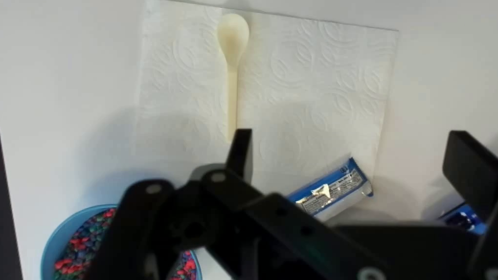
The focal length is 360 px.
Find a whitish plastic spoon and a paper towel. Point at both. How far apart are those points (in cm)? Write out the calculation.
Whitish plastic spoon: pixel (232, 29), depth ≈ 39.1 cm
Paper towel: pixel (315, 71), depth ≈ 40.0 cm
Gap across the image ≈ 10.1 cm
Depth gap = 40.0 - 39.1 = 0.9 cm
Straight-line distance = √(gap across the image² + depth gap²) = √(10.1² + 0.9²) = 10.1 cm
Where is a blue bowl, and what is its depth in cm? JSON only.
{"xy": [60, 235], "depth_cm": 38.6}
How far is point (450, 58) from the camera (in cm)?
39.2
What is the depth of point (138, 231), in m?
0.090
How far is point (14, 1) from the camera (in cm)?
40.4
